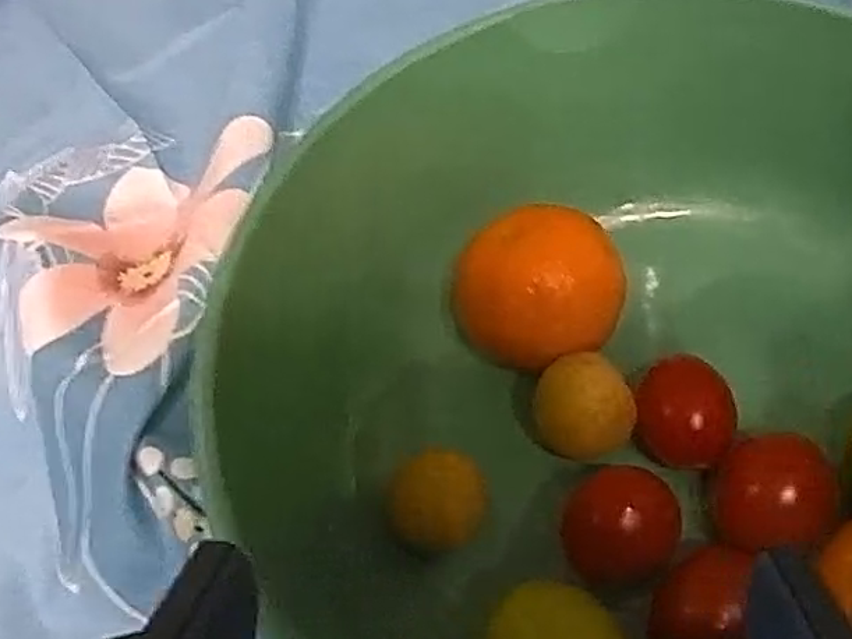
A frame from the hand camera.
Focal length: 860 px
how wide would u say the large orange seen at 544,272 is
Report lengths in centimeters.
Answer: The large orange seen at 544,272 is roughly 4.5 centimeters across.
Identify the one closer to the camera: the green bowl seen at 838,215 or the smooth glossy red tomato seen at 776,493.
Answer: When the green bowl seen at 838,215 and the smooth glossy red tomato seen at 776,493 are compared by distance to the camera, the closer is the smooth glossy red tomato.
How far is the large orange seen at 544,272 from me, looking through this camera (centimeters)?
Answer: The large orange seen at 544,272 is at a depth of 21.6 centimeters.
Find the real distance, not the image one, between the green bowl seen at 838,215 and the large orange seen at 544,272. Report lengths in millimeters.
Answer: The green bowl seen at 838,215 and the large orange seen at 544,272 are 94 millimeters apart.
